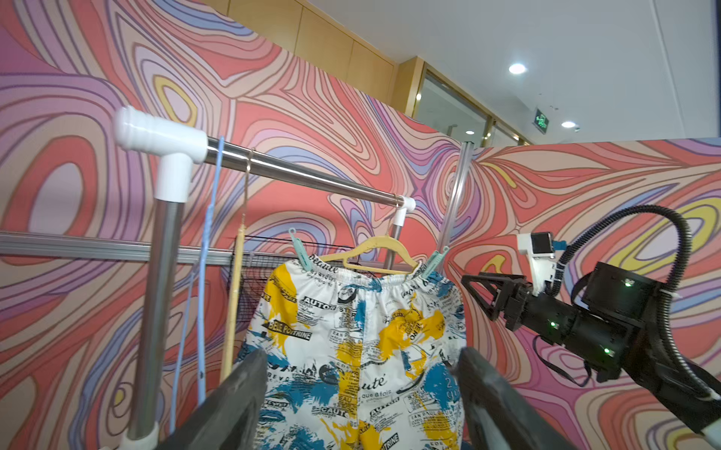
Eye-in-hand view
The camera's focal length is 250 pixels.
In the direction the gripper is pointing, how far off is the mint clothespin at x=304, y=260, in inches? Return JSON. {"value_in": 12.6}
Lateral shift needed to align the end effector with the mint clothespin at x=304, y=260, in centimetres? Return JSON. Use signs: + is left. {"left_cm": 10.6}
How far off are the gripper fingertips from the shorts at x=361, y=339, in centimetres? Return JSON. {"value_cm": 44.0}
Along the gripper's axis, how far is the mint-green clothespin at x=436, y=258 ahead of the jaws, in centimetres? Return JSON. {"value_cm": 36.1}
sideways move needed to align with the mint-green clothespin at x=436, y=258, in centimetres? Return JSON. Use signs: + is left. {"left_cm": -15.2}
